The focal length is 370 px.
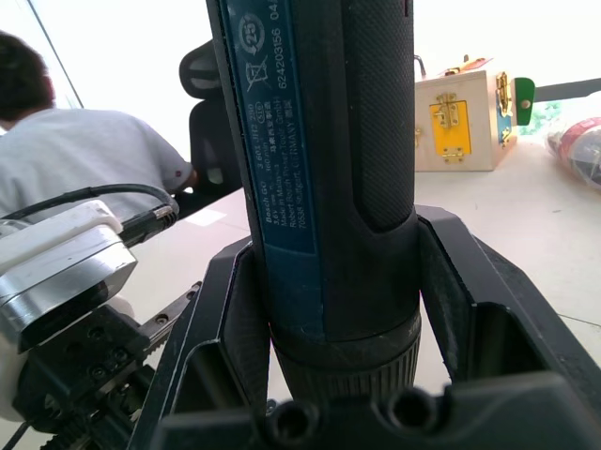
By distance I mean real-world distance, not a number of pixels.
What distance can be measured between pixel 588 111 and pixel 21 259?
2.010 ft

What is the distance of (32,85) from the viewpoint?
0.919 metres

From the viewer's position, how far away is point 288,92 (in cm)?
6.0

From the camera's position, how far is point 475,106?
54.4 cm

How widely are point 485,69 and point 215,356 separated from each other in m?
0.580

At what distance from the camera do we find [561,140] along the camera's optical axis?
19.31 inches

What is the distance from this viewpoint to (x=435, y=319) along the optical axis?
0.248ft

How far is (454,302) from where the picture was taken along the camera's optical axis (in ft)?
0.207

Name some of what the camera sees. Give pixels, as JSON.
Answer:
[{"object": "seated person", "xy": [84, 151]}]

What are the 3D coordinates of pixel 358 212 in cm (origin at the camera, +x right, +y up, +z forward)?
(1.0, 0.2, 6.7)

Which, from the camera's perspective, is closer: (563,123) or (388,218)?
(388,218)

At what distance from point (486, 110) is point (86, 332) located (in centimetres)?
57.0

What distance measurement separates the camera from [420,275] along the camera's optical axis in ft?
0.269

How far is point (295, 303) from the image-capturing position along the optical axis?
0.077 meters

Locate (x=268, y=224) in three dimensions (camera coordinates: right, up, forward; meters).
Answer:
(-0.006, 0.000, 0.072)

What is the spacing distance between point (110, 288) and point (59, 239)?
0.026 metres

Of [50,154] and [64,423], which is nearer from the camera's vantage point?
[64,423]
